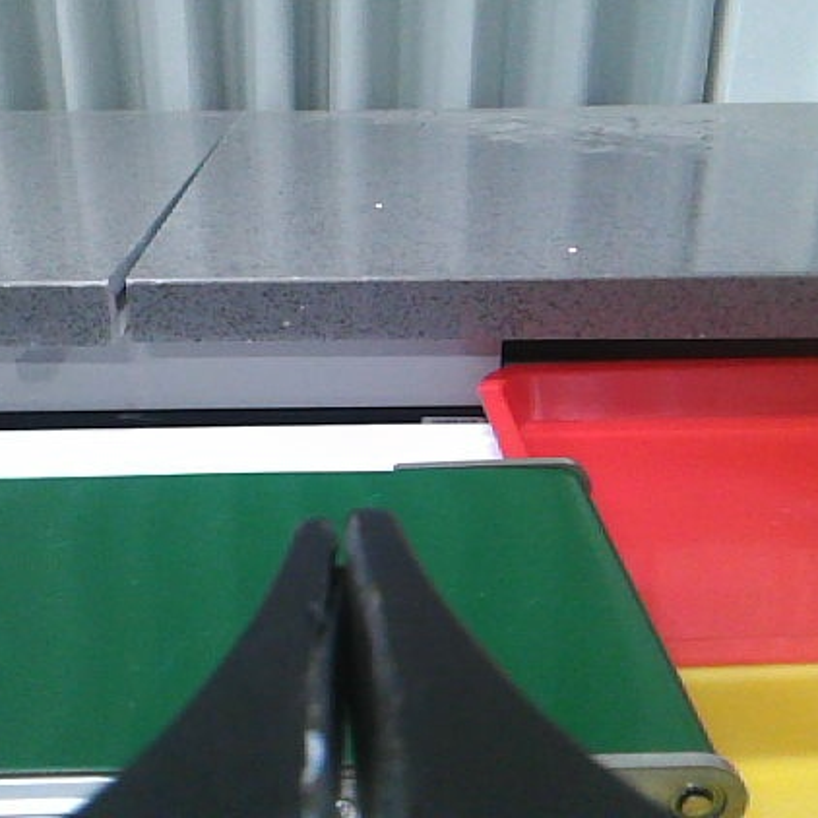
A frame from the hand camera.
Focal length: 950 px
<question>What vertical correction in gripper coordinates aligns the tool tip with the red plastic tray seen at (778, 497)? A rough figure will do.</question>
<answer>The gripper should go 7 inches down.</answer>
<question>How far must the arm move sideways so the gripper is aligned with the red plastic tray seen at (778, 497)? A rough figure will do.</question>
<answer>9 inches to the right, approximately.</answer>
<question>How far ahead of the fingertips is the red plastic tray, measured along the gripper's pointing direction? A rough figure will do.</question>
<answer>Looks like 13 inches.</answer>
